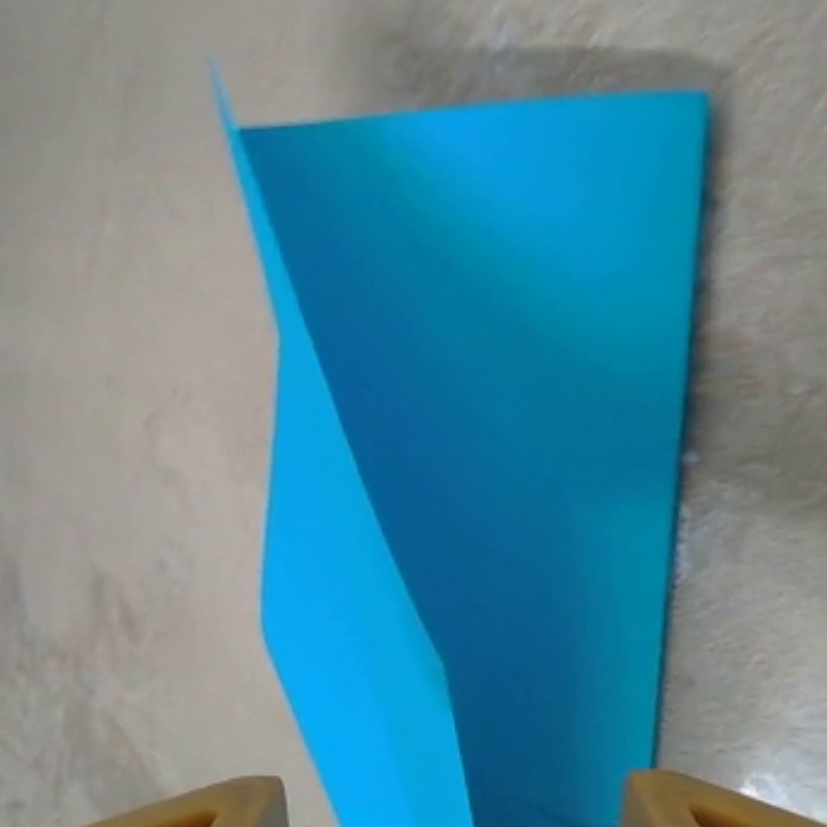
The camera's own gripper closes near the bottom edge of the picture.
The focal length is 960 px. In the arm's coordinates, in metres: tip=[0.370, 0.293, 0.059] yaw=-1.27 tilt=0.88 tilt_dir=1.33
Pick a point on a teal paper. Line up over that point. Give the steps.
Teal paper: at (485, 268)
Going straight down, the gripper lands at: (711, 714)
Error right in the image ≈ -0.030 m
Error up in the image ≈ 0.059 m
Image right, in the arm's axes = (cos(yaw), sin(yaw)) = (cos(-1.27), sin(-1.27)) = (0.296, -0.955)
Image up, in the arm's axes = (-sin(yaw), cos(yaw)) = (0.955, 0.296)
Move = error right * image right + error up * image up = -0.030 * (0.296, -0.955) + 0.059 * (0.955, 0.296) = (0.047, 0.046) m
Goal = tip + move = (0.370, 0.293) + (0.047, 0.046) = (0.417, 0.339) m
Distance to move = sqrt(0.047^2 + 0.046^2) = 0.066 m
Already lined up (within 0.02 m)? 0.066 >= 0.02, so no
